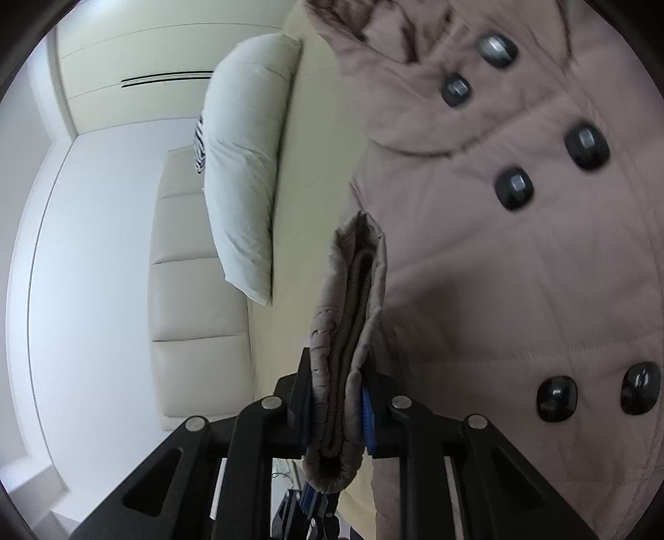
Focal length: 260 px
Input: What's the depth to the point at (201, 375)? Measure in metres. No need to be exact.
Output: approximately 1.10 m
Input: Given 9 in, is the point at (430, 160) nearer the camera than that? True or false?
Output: true
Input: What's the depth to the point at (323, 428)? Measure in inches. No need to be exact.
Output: approximately 3 in
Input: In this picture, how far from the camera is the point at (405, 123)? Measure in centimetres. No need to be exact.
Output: approximately 16 cm
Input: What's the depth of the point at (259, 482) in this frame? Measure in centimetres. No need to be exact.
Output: approximately 5 cm
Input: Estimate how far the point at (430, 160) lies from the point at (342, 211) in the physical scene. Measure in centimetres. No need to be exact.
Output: approximately 18 cm
